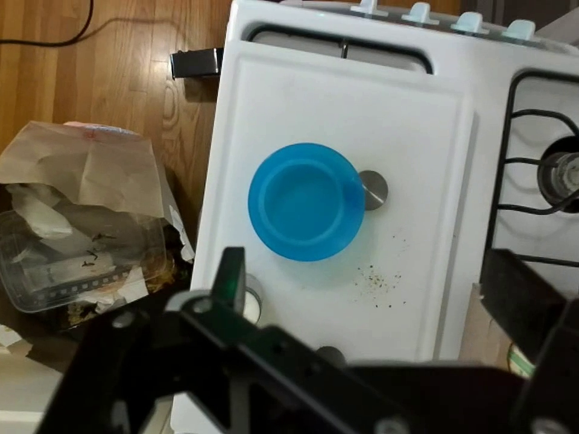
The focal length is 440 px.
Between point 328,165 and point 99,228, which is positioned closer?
point 328,165

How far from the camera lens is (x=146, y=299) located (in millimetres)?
682

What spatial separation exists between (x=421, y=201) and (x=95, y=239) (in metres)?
0.478

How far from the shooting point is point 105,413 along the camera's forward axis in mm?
79

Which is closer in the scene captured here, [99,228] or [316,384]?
[316,384]

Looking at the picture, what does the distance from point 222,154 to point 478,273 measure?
348 millimetres

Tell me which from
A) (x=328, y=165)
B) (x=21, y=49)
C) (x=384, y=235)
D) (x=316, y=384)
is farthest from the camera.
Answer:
(x=21, y=49)

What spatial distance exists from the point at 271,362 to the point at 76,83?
156.8 cm

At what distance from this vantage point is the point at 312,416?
0.246 ft

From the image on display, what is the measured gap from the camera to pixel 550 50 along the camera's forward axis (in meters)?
0.594

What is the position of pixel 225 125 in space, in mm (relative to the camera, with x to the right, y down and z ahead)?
(-72, -102, 491)

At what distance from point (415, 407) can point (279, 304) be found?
0.427 meters

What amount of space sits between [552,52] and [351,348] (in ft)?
1.467

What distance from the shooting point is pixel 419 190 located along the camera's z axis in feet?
1.699

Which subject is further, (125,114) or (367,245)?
(125,114)

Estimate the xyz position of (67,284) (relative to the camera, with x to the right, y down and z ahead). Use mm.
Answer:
(-344, 105, 677)

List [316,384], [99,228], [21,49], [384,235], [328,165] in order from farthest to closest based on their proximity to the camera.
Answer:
[21,49] > [99,228] > [384,235] > [328,165] > [316,384]

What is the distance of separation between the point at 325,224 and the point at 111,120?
1168 millimetres

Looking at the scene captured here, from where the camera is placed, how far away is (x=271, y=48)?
0.491 m

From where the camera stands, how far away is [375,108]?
0.507 meters

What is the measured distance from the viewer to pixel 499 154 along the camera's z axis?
563 millimetres

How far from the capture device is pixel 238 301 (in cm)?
13.3

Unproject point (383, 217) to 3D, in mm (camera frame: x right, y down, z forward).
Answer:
(109, 1, 514)
